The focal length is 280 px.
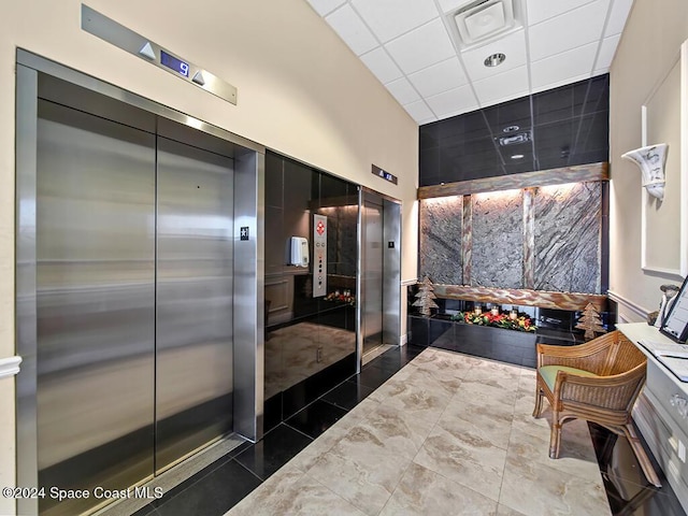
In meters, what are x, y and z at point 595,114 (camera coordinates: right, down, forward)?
(3.47, -1.98, 3.85)

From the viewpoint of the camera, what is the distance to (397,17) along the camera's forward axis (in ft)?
9.48

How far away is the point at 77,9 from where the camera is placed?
1.37 m

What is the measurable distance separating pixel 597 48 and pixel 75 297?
5.53m

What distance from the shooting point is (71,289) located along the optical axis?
1608 mm

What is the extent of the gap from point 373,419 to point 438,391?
0.94 meters

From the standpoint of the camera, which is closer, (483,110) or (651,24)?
(651,24)

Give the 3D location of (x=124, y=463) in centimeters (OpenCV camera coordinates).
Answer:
(-144, 135, 183)

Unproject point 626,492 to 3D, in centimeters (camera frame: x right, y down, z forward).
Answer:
(187, 156, 184)

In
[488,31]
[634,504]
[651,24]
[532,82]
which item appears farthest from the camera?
[532,82]

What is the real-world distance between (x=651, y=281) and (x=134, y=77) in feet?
13.1

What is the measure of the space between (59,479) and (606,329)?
18.1 feet

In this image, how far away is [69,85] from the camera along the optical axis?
4.52 ft

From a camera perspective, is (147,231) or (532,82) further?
(532,82)

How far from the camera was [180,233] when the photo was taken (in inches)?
82.5

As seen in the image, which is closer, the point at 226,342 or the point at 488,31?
the point at 226,342

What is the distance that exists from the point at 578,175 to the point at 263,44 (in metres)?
4.31

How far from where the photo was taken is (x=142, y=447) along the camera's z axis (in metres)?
1.91

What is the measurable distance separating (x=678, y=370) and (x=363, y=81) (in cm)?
394

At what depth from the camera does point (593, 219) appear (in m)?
3.91

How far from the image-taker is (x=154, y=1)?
1.63 metres

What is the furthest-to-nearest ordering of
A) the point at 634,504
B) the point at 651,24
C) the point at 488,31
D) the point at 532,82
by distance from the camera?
1. the point at 532,82
2. the point at 488,31
3. the point at 651,24
4. the point at 634,504

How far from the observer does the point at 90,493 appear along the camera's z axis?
1.69 meters
